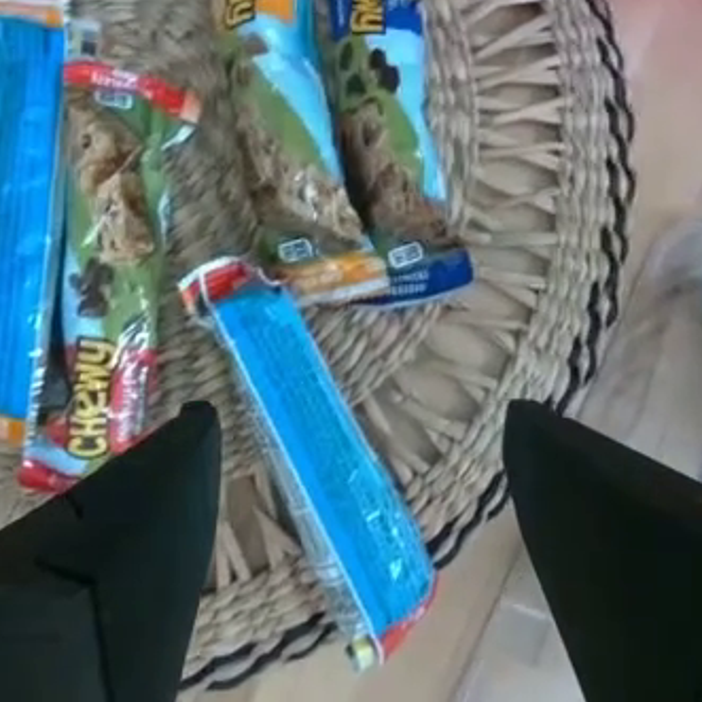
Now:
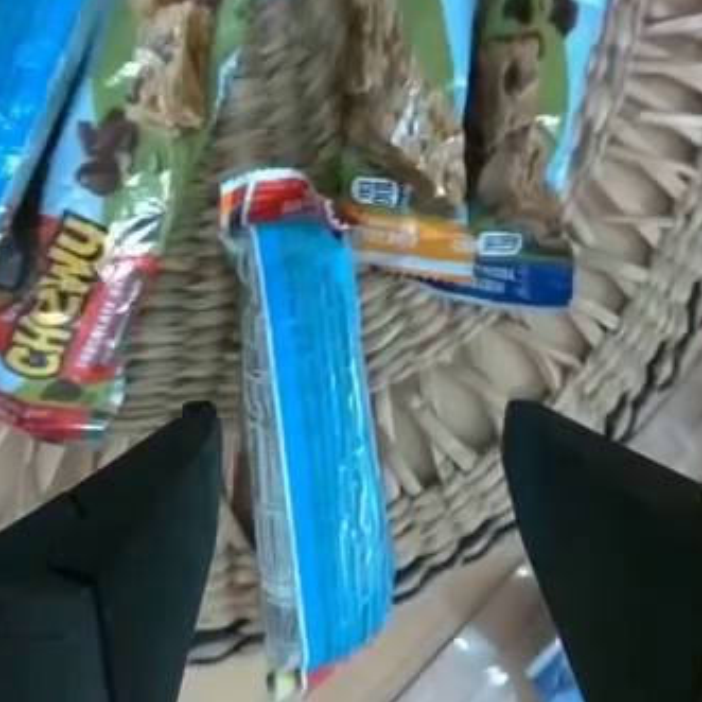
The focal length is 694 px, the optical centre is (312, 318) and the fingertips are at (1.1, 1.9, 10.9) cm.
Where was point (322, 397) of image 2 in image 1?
[304, 411]
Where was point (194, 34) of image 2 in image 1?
[128, 193]
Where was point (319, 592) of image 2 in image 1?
[360, 566]
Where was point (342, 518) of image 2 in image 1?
[359, 503]
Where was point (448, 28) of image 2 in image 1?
[303, 120]
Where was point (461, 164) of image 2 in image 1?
[350, 208]
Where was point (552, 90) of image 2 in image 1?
[400, 132]
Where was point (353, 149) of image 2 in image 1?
[271, 227]
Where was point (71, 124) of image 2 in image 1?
[65, 278]
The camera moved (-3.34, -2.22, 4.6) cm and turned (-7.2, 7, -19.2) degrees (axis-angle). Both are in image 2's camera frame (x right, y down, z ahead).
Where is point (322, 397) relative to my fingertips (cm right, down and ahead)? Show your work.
Same point in image 1: (304, 411)
Lens distortion: small
Without the rotation = (304, 411) rotated by (7.2, -7, 19.2) degrees = (205, 303)
Disparity in x = 205 - 322 = -117 px
Pixels from centre = 205 - 312 = -107 px
Depth = (focal length * move right - pixels from centre * move ahead) / disparity = (694 * (-3.34) - (-107) * 4.6) / (-117) = (-2317.96 - (-492.2)) / (-117) = -1825.76 / (-117) = 15.6 cm
Right of the camera = (x - centre x) * depth / focal length = (322 - 312) * 15.6 / 694 = 0.2 cm
Down from the camera = (y - centre y) * depth / focal length = (397 - 318) * 15.6 / 694 = 1.8 cm
From the fingertips = (right, down, depth) - fingertips = (0.2, 1.8, 15.6) - (1.1, 1.9, 10.9) = (-0.9, -0.1, 4.7) cm
Between the fingers? no
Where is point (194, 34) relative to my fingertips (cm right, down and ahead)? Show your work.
Same point in image 1: (128, 193)
Lens distortion: small
Without the rotation = (128, 193) rotated by (7.2, -7, 19.2) degrees = (98, 22)
Disparity in x = 98 - 194 = -96 px
Pixels from centre = 98 - 312 = -214 px
Depth = (focal length * move right - pixels from centre * move ahead) / disparity = (694 * (-3.34) - (-214) * 4.6) / (-96) = (-2317.96 - (-984.4)) / (-96) = -1333.56 / (-96) = 13.9 cm
Right of the camera = (x - centre x) * depth / focal length = (194 - 312) * 13.9 / 694 = -2.4 cm
Down from the camera = (y - centre y) * depth / focal length = (34 - 318) * 13.9 / 694 = -5.7 cm
From the fingertips = (right, down, depth) - fingertips = (-2.4, -5.7, 13.9) - (1.1, 1.9, 10.9) = (-3.5, -7.6, 3.0) cm
Between the fingers? no
